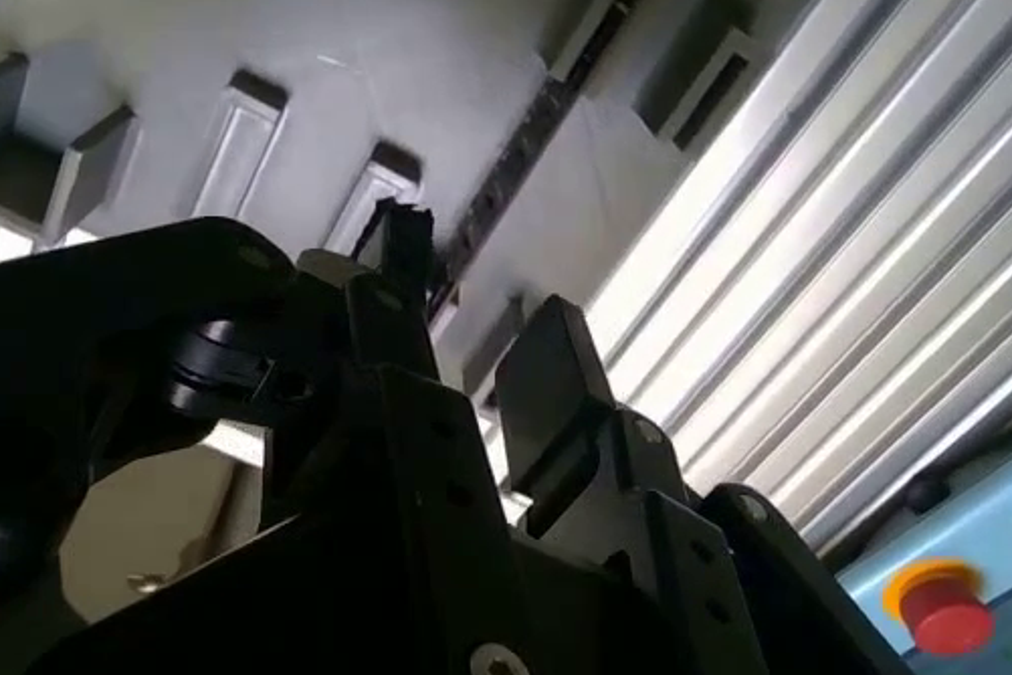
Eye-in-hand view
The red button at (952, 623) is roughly 0.026 m across.
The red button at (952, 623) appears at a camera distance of 0.295 m.
